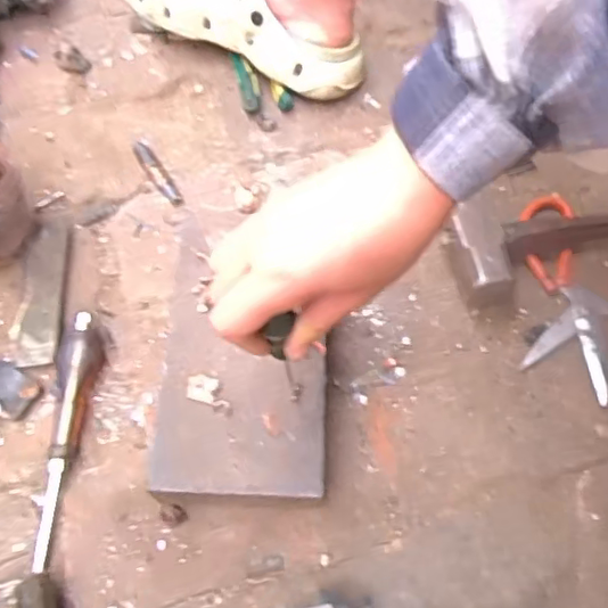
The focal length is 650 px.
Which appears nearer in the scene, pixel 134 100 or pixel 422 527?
pixel 422 527

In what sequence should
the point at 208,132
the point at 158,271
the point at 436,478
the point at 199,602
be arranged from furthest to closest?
the point at 208,132 > the point at 158,271 > the point at 436,478 > the point at 199,602

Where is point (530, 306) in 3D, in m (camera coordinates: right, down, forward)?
(0.198, 0.002, 0.568)

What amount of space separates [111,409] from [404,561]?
0.25m

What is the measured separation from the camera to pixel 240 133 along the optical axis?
63.5cm

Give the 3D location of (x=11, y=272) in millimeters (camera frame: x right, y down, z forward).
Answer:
(-248, -27, 551)

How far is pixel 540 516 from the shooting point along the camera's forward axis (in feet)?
1.64

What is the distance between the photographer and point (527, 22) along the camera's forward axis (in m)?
0.26

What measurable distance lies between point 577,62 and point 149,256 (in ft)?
1.33

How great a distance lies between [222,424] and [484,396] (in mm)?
219

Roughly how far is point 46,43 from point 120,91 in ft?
0.32

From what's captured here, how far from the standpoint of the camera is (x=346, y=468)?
0.50 meters

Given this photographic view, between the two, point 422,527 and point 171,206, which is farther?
point 171,206

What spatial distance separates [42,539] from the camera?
1.525 feet

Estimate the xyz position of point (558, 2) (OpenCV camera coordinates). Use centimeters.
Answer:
(9.5, -11.3, 24.2)

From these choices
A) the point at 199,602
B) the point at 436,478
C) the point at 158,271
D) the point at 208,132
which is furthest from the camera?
the point at 208,132

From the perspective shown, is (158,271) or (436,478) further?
(158,271)

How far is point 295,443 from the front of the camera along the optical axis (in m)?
0.45

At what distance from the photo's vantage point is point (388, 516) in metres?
0.49

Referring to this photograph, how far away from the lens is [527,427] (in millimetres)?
524

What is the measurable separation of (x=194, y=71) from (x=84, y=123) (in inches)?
4.87

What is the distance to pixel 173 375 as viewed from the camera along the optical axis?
0.46 metres

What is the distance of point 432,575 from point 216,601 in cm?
15.5
